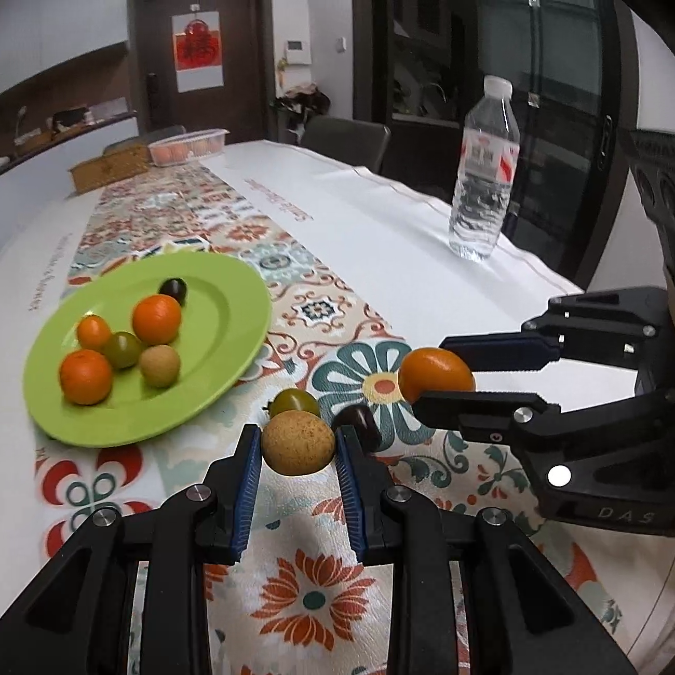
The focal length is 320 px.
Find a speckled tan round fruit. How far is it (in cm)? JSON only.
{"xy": [297, 444], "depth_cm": 11.0}
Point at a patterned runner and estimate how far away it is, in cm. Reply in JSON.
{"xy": [297, 605], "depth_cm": 11.2}
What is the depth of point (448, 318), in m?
0.25
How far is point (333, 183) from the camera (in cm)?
52.7
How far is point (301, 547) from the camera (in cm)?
13.3
